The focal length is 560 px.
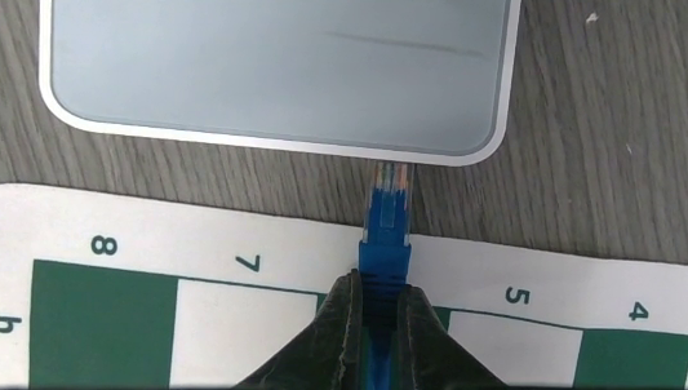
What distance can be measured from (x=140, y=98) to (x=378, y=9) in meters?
0.064

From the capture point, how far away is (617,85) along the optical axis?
0.147m

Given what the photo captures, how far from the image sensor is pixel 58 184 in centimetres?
15.1

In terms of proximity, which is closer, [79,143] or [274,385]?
[274,385]

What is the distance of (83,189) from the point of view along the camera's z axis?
151 mm

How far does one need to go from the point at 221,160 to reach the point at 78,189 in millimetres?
37

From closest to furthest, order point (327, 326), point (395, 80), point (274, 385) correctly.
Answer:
point (274, 385), point (327, 326), point (395, 80)

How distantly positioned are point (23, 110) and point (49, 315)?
0.175ft

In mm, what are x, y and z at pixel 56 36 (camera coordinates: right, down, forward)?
(-70, -38, 145)

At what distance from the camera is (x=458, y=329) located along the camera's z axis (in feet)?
0.498

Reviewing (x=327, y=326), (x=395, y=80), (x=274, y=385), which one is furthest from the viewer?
(x=395, y=80)

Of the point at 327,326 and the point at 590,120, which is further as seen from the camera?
the point at 590,120

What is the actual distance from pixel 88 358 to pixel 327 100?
0.309 ft

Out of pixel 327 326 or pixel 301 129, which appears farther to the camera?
pixel 301 129

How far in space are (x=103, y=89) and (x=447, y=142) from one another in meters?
0.087

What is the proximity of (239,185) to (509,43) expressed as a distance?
0.257 feet

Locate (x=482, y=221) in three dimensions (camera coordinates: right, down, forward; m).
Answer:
(0.038, 0.007, 0.150)

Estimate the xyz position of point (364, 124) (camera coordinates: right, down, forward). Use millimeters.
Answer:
(6, -18, 145)

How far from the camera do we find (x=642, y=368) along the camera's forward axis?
0.152 metres

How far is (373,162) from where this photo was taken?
0.491 feet

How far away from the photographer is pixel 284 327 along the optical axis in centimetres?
15.2

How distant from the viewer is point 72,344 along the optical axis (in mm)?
153

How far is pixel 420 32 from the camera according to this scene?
0.140 meters
